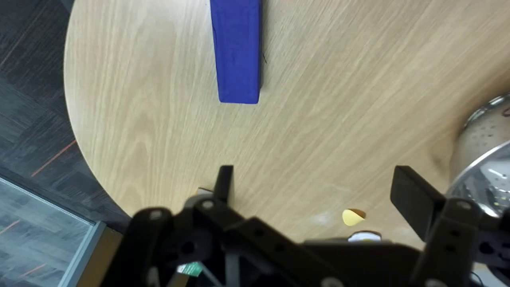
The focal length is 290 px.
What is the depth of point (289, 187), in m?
0.528
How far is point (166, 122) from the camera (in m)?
0.430
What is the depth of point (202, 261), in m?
0.115
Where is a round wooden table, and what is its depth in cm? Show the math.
Location: (139, 100)
Endpoints: (71, 123), (460, 123)
Size in the image = 460 - 71 = 389 px
Physical size: about 56.1 cm
Depth = focal length * physical size / size in the image = 290 * 56.1 / 389 = 41.8 cm
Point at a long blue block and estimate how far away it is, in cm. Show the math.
Location: (238, 52)
Endpoints: (214, 52), (261, 52)
Size in the image = 261 - 214 = 47 px
Physical size: about 5.3 cm
Depth = focal length * physical size / size in the image = 290 * 5.3 / 47 = 32.7 cm
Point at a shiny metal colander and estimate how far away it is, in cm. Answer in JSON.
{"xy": [488, 155], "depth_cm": 30.8}
